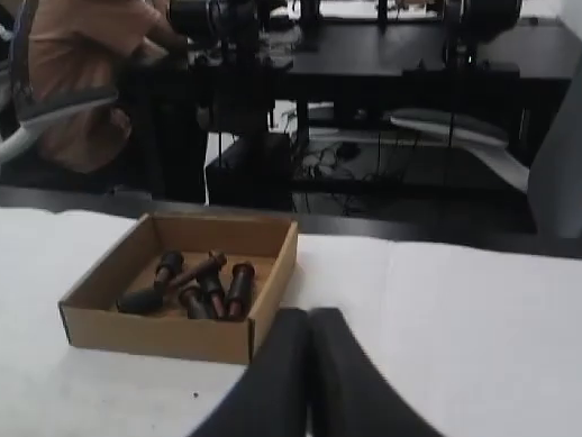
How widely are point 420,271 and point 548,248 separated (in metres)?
0.137

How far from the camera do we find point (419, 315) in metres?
0.457

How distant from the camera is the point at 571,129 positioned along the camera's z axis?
92.4cm

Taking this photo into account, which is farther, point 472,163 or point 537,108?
point 472,163

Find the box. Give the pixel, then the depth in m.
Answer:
(161, 334), 0.417 m

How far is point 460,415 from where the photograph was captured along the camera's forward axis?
36.3 cm

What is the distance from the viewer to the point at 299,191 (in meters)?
2.235

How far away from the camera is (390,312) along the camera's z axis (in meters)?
0.461

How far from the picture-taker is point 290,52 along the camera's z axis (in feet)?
5.021

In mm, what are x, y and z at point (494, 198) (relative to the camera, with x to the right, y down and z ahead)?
(777, -77, 2088)

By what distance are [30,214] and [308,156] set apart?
2156mm

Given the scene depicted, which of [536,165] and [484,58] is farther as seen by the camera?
[484,58]

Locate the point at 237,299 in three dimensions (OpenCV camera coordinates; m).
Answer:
(-0.044, 0.067, 0.461)

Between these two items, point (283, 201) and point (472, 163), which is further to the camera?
point (472, 163)

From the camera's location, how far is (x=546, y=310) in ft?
1.491

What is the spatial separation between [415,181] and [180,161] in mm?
1099

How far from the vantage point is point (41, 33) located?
1475 millimetres

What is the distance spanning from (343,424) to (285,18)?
2094 millimetres
